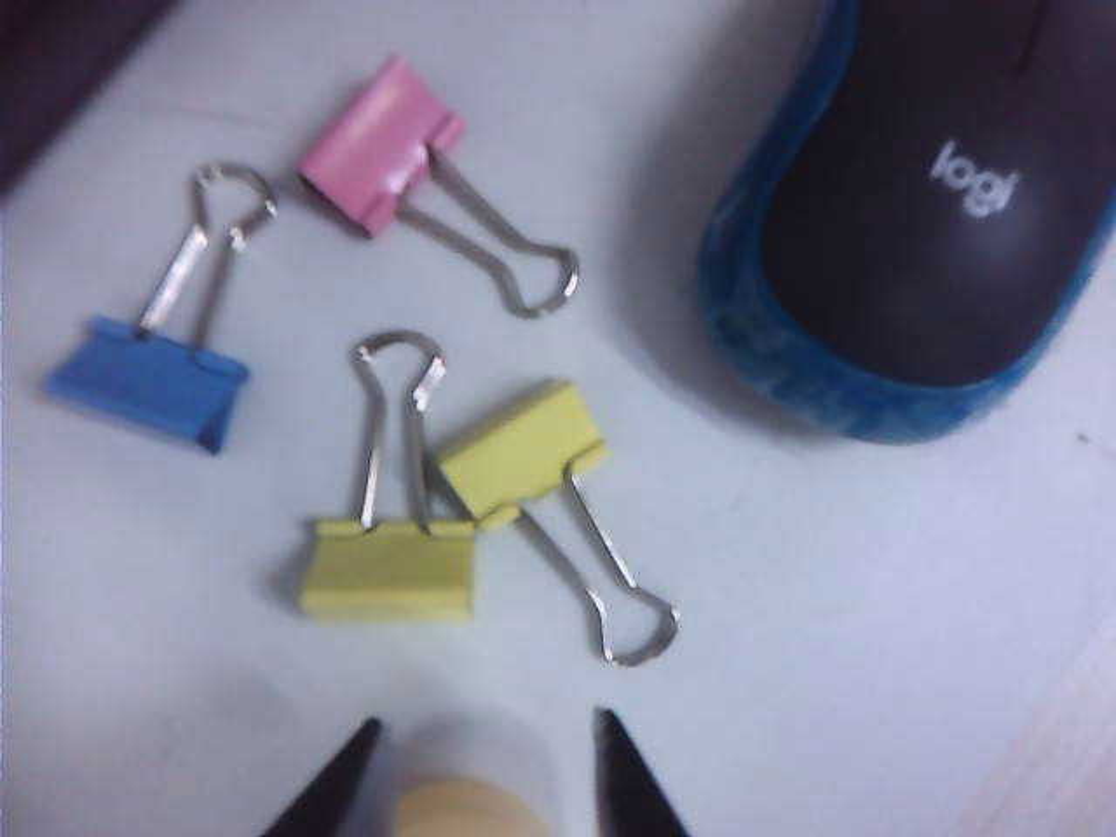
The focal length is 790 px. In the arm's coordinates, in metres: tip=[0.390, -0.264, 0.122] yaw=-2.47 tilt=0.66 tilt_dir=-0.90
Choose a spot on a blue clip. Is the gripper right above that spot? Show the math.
Blue clip: pixel (150, 382)
Spot straight below the gripper: (516, 680)
Offset right in the picture ≈ -0.059 m
Offset up in the picture ≈ 0.047 m
Picture right, in the arm's axes = (cos(yaw), sin(yaw)) = (cos(-2.47), sin(-2.47)) = (-0.783, -0.622)
Picture up, in the arm's axes = (-sin(yaw), cos(yaw)) = (0.622, -0.783)
Move = offset right * picture right + offset up * picture up = -0.059 * (-0.783, -0.622) + 0.047 * (0.622, -0.783) = (0.075, 0.000) m
Goal = tip + move = (0.390, -0.264) + (0.075, 0.000) = (0.465, -0.264) m
Length of the move = sqrt(0.075^2 + 0.000^2) = 0.075 m
Lined up (within 0.02 m)? 0.075 >= 0.02, so no
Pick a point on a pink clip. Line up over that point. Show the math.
Pink clip: pixel (379, 143)
Spot straight below the gripper: (516, 680)
Offset right in the picture ≈ -0.025 m
Offset up in the picture ≈ 0.089 m
Picture right, in the arm's axes = (cos(yaw), sin(yaw)) = (cos(-2.47), sin(-2.47)) = (-0.783, -0.622)
Picture up, in the arm's axes = (-sin(yaw), cos(yaw)) = (0.622, -0.783)
Move = offset right * picture right + offset up * picture up = -0.025 * (-0.783, -0.622) + 0.089 * (0.622, -0.783) = (0.075, -0.054) m
Goal = tip + move = (0.390, -0.264) + (0.075, -0.054) = (0.465, -0.318) m
Length of the move = sqrt(0.075^2 + (-0.054)^2) = 0.092 m
Lined up already (within 0.02 m)? 0.092 >= 0.02, so no
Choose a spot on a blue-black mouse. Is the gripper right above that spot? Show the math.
Blue-black mouse: pixel (925, 210)
Spot straight below the gripper: (516, 680)
Offset right in the picture ≈ 0.055 m
Offset up in the picture ≈ 0.070 m
Picture right, in the arm's axes = (cos(yaw), sin(yaw)) = (cos(-2.47), sin(-2.47)) = (-0.783, -0.622)
Picture up, in the arm's axes = (-sin(yaw), cos(yaw)) = (0.622, -0.783)
Move = offset right * picture right + offset up * picture up = 0.055 * (-0.783, -0.622) + 0.070 * (0.622, -0.783) = (0.000, -0.089) m
Goal = tip + move = (0.390, -0.264) + (0.000, -0.089) = (0.390, -0.353) m
Length of the move = sqrt(0.000^2 + (-0.089)^2) = 0.089 m
Lined up (within 0.02 m)? 0.089 >= 0.02, so no
